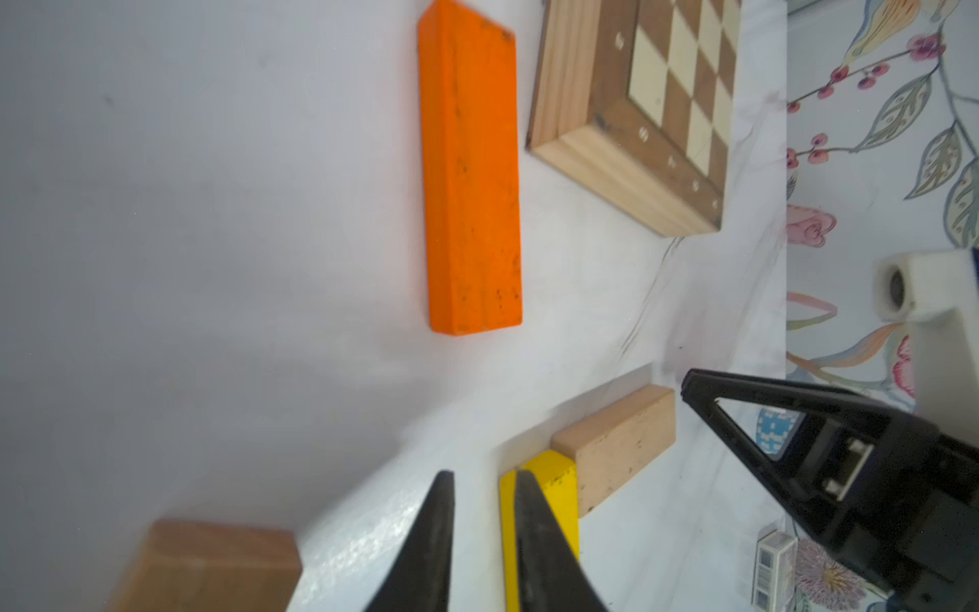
1. Need to align with the orange block at 467,49: what's my horizontal and vertical correction?
A: left by 5 millimetres; up by 103 millimetres
B: left by 5 millimetres; down by 103 millimetres
A
2. Should the TCP slide left or right to align with the yellow block at 548,466?
A: right
B: left
A
3. If the gripper moves 100 millimetres in the direction it points, is it still short of the orange block at 467,49, or not?
A: No
B: Yes
A
